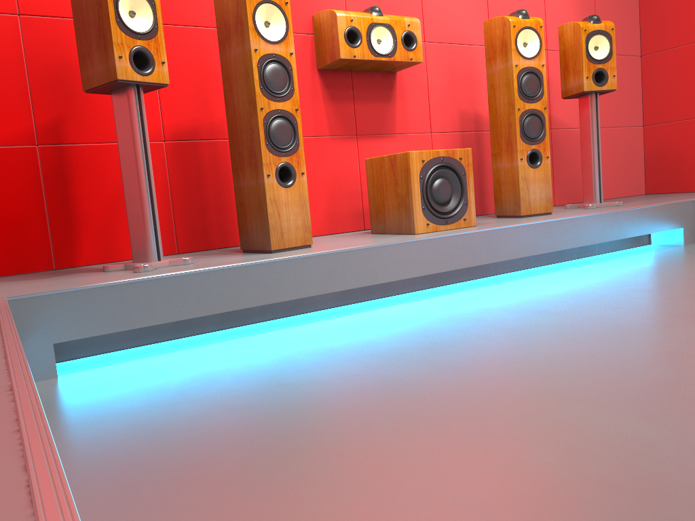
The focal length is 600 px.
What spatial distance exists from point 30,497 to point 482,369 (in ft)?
3.84

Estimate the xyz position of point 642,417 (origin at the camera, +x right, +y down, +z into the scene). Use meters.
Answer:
(0.54, 0.29, 1.10)

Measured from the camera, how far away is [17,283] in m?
2.05

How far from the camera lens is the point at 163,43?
2.12 meters

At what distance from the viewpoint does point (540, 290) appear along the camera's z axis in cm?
241

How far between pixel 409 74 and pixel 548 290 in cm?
152

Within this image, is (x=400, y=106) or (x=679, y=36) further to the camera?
(x=679, y=36)

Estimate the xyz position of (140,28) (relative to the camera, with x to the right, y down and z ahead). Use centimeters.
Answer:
(-71, -79, 206)

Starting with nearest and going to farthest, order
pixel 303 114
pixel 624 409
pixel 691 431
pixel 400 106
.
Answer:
pixel 691 431 < pixel 624 409 < pixel 303 114 < pixel 400 106

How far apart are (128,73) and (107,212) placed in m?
0.73

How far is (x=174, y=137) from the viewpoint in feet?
8.73

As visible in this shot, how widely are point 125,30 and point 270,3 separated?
22.3 inches

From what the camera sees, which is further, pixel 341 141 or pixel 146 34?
pixel 341 141

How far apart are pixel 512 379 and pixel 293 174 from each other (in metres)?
1.31

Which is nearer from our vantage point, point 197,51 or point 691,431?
point 691,431

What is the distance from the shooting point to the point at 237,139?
238 centimetres

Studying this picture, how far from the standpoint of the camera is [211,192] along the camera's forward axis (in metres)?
2.76

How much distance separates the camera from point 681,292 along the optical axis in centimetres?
216

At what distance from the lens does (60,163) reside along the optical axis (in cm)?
243

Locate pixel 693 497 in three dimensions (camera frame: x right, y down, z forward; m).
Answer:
(0.47, 0.33, 0.83)

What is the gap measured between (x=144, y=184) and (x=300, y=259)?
604mm

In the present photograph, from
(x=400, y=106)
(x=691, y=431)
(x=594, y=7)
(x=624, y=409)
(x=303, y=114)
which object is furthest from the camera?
(x=594, y=7)

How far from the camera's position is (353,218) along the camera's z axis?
125 inches
